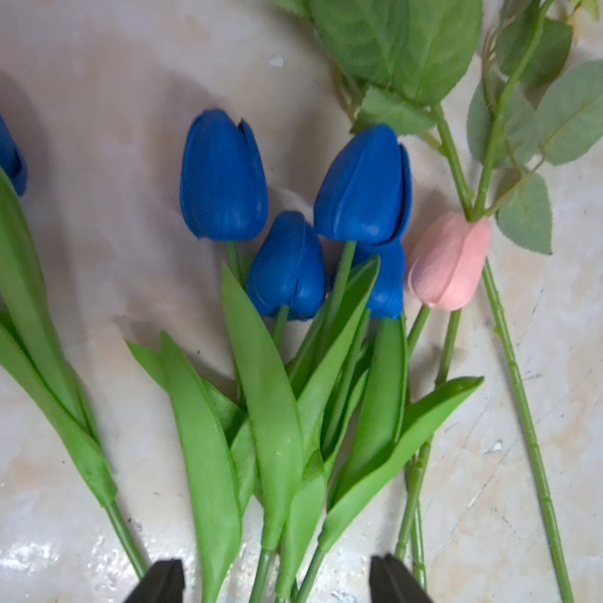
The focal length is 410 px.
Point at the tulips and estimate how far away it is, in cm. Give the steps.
Location: (222, 174)
Opposite edges: (181, 175), (264, 175)
Size in pixels = 264 − 181 = 83 px
Physical size ≈ 3.1 cm
Depth = focal length × physical size ÷ size in pixels = 410 × 3.1 ÷ 83 = 15.3 cm
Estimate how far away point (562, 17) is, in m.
0.231
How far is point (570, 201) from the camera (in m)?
0.243
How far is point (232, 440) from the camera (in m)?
0.173
